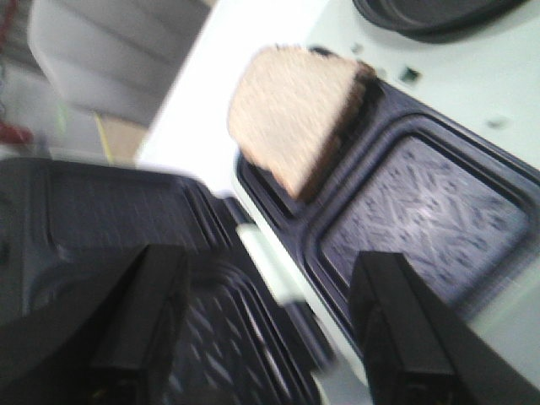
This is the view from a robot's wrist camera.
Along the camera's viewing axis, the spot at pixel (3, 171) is 28.2 cm out.
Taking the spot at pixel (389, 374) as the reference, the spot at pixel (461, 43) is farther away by 16.6 cm.
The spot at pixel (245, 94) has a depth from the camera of 36.7 cm.
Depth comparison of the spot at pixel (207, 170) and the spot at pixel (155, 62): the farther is the spot at pixel (155, 62).
